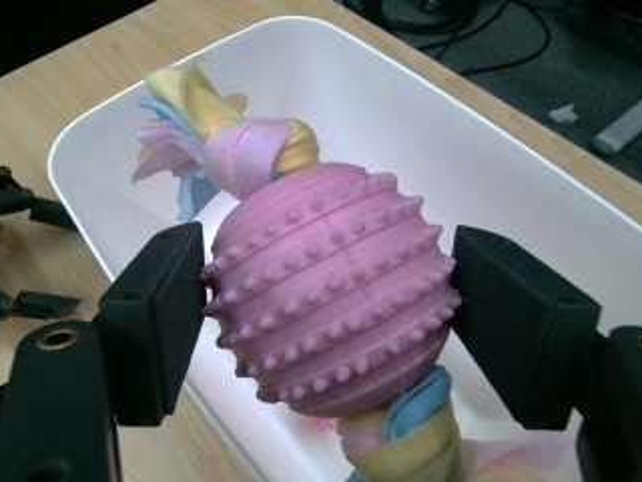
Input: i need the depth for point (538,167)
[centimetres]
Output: Roughly 21.4 cm from the viewpoint.
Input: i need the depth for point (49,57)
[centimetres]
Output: Roughly 45.8 cm from the viewpoint.
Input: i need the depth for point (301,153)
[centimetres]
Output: Roughly 9.7 cm from the viewpoint.
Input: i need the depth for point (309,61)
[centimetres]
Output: Roughly 28.0 cm from the viewpoint.
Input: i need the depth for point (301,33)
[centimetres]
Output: Roughly 26.5 cm from the viewpoint.
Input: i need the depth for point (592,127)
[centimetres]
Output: Roughly 133.9 cm from the viewpoint.
